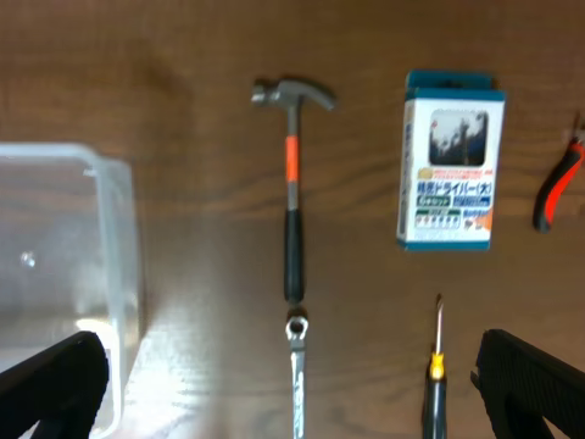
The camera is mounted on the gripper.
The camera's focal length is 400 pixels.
how far from the dark tool handle at 568,166 are the gripper tips right now
Use m. Just the number.
Answer:
0.365
How far must the arm move sideways so the gripper is aligned with the container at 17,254 (m)?
Answer:
0.219 to the left
What distance lies between the hammer and the tips of the gripper (m)? Just the number.
Answer:
0.259
